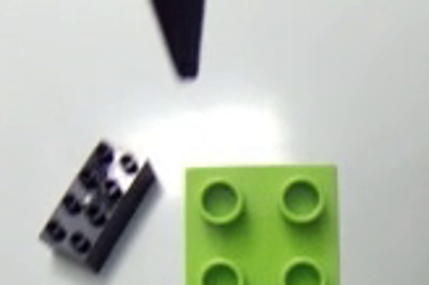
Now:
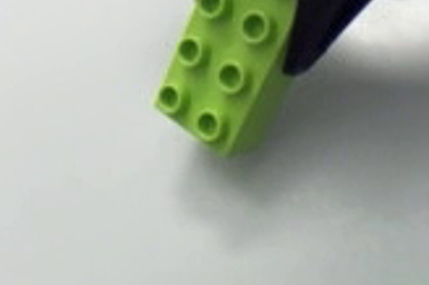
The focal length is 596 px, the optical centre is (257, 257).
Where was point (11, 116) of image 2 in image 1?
out of view
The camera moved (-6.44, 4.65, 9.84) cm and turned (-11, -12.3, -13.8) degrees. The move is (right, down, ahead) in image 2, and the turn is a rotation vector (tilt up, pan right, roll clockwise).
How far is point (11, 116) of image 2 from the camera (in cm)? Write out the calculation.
Match in image 1: out of view, so can't triangulate
Depth by eye ≈ 22.7 cm
